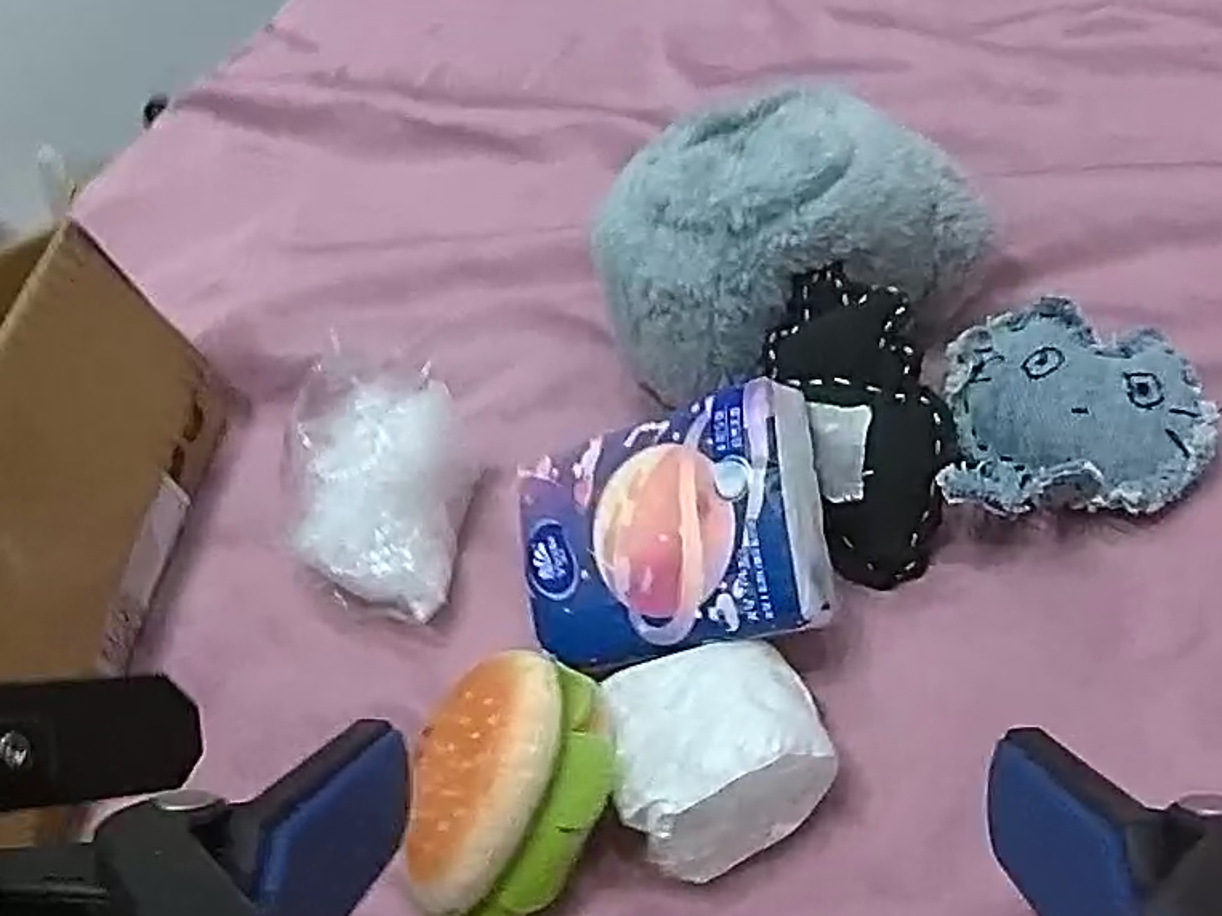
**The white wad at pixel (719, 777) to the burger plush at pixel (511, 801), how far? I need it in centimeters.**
Approximately 4.1 cm.

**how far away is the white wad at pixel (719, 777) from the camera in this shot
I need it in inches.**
8.7 in or so.

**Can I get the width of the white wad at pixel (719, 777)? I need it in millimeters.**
I'd estimate 45 mm.

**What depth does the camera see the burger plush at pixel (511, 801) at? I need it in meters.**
Estimated at 0.223 m.

